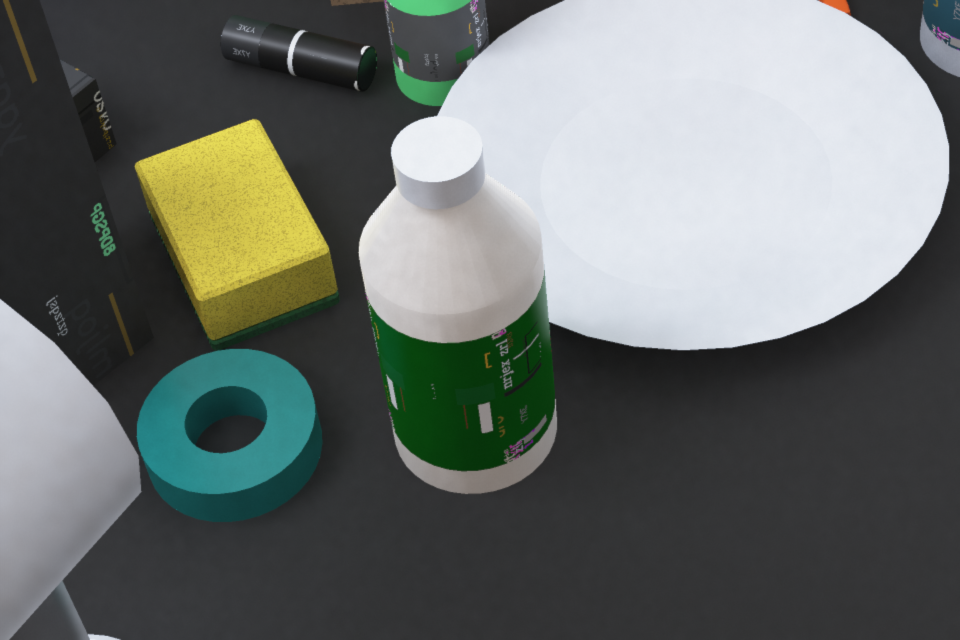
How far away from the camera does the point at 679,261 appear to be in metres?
0.783

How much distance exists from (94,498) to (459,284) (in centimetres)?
18.1

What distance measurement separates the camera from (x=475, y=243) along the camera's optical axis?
0.635 meters

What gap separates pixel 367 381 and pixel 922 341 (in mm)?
220

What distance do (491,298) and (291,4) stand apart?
0.319m

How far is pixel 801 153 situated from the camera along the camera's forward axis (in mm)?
816

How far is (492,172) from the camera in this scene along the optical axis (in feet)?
2.666

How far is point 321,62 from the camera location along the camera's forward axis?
33.77 inches

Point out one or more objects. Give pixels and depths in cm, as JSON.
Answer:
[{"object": "battery", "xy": [299, 53], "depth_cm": 86.1}, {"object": "bottle", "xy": [459, 314], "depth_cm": 64.1}]

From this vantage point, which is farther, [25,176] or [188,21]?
[188,21]

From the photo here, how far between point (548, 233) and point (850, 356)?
0.136 metres

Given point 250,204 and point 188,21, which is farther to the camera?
point 188,21

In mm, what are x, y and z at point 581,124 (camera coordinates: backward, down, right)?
(-838, -86, 45)

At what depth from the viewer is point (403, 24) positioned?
2.709 ft

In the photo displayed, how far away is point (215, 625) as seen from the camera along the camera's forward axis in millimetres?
695

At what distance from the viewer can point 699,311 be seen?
2.483 ft

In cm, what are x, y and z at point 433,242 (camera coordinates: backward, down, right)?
(-63.3, -2.6, -1.5)
